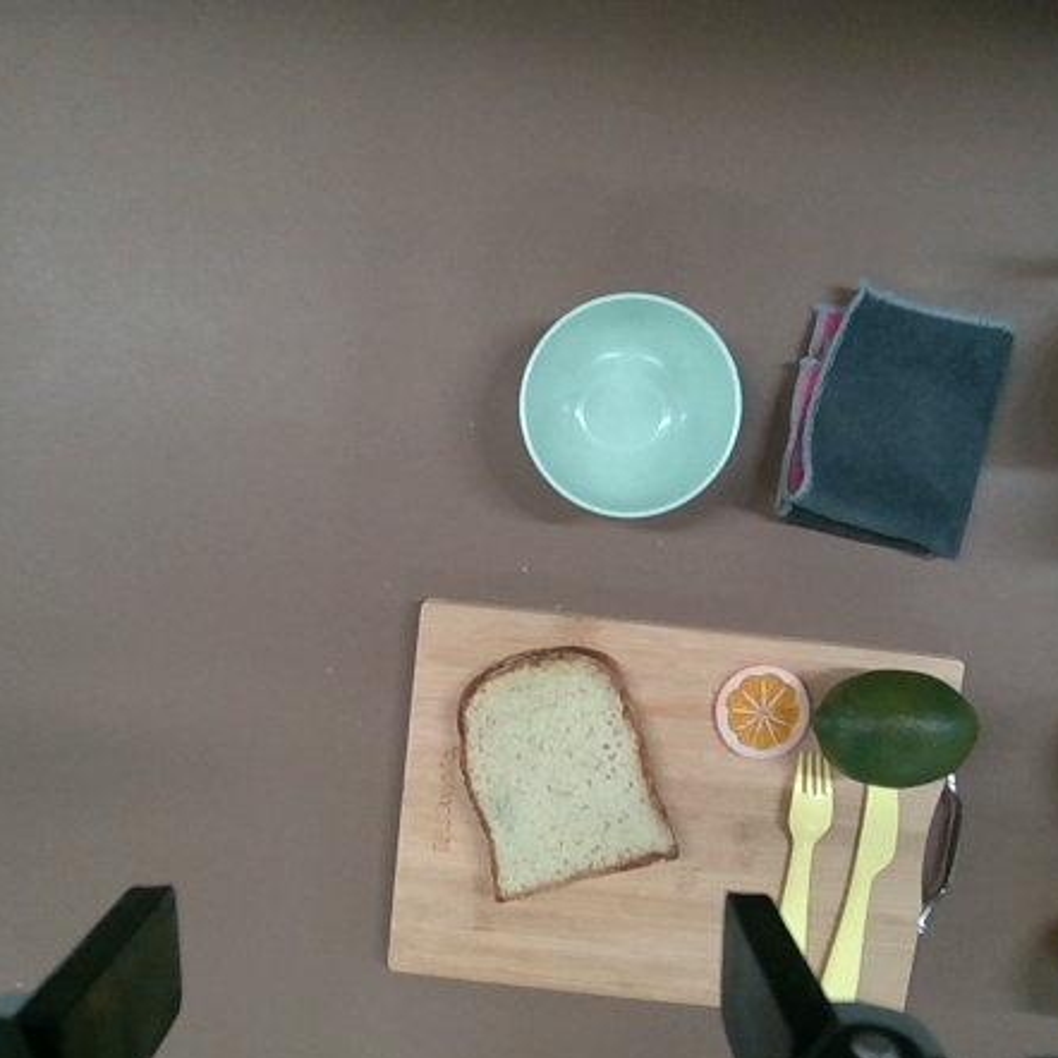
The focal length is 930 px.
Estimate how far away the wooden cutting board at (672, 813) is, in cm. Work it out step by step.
Physical span ≈ 24.1 cm
Edge pixels: (652, 1000), (692, 631)
Span in the image = √((692 - 652)² + (1000 - 631)²) = 371 px
Distance from the camera = focal length × physical span / span in the image = 930 × 24.1 / 371 = 60.4 cm
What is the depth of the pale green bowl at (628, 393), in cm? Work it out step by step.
Physical span ≈ 12.2 cm
Edge pixels: (630, 295), (630, 515)
Span in the image = 515 - 295 = 220 px
Distance from the camera = focal length × physical span / span in the image = 930 × 12.2 / 220 = 51.6 cm
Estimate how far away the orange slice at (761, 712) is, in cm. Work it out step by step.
Physical span ≈ 5.8 cm
Edge pixels: (714, 712), (810, 712)
Span in the image = 810 - 714 = 96 px
Distance from the camera = focal length × physical span / span in the image = 930 × 5.8 / 96 = 56.2 cm
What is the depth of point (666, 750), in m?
0.57
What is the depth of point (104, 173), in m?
0.55
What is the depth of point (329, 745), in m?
0.58
